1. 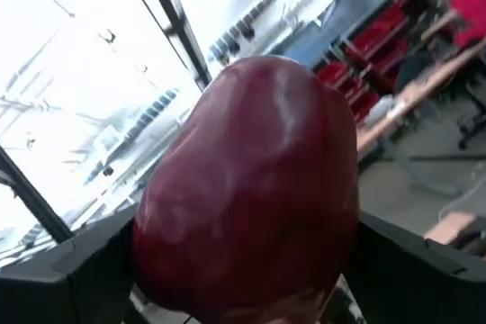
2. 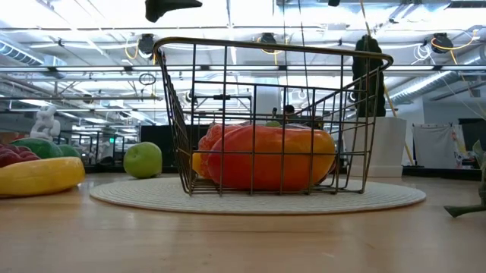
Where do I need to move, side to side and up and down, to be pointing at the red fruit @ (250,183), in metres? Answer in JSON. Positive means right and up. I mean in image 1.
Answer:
{"right_m": 0.000, "up_m": 0.026}
